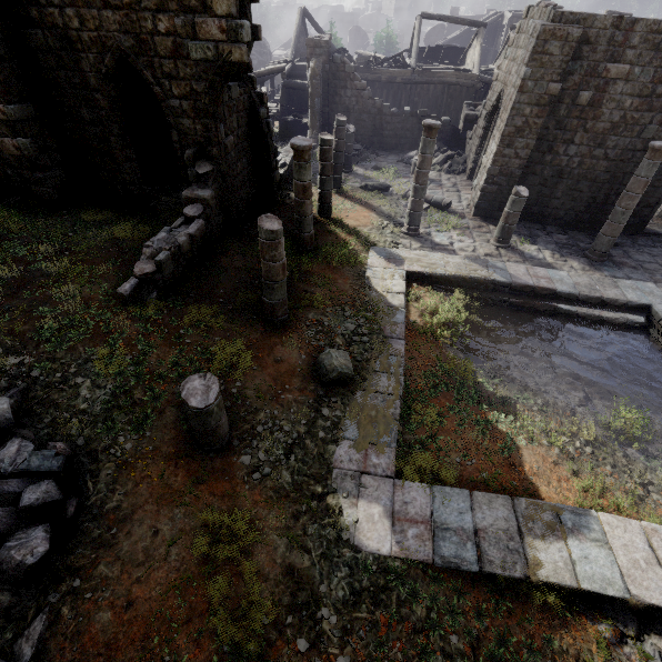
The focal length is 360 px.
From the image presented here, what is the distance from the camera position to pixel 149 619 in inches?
179

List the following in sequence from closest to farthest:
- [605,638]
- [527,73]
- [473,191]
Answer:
[605,638], [527,73], [473,191]

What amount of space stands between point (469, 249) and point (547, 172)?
4.91 meters

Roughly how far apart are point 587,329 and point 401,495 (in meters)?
8.34

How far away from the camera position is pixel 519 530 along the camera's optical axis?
582 cm

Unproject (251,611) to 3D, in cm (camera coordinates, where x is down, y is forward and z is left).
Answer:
(368, 471, 105)

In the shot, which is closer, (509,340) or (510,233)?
(509,340)

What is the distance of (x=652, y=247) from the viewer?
47.0ft

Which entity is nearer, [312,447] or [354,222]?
[312,447]

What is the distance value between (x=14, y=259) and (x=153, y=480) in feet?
21.1

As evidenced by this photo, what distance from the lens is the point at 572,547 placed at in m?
5.61

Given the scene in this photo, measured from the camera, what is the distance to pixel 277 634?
15.5 feet

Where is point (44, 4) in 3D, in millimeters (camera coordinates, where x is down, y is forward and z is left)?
(-7683, 8261, 6739)

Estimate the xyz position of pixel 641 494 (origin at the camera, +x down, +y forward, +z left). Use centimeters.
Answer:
(312, 683, -591)

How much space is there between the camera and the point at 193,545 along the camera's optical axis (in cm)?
507

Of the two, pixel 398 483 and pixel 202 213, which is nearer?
pixel 398 483

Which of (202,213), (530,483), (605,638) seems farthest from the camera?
(202,213)

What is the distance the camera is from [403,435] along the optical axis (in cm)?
733

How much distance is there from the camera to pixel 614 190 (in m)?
14.4

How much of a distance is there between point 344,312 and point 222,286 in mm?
3313

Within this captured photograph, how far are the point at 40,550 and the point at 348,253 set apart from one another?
9.95 meters

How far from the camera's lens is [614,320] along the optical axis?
36.2ft

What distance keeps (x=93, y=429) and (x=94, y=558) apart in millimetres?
2004
